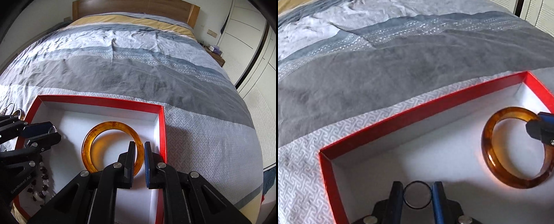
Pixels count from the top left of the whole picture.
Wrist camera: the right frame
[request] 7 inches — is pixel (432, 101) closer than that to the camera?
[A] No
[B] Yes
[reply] B
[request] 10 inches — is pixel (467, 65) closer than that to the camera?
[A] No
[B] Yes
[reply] B
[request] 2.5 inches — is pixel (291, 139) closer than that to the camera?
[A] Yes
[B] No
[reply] B
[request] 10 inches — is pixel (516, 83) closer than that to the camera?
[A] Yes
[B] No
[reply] A
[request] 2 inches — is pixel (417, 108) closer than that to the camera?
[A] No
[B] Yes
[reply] A
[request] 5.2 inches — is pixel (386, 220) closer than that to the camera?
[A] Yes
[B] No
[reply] A
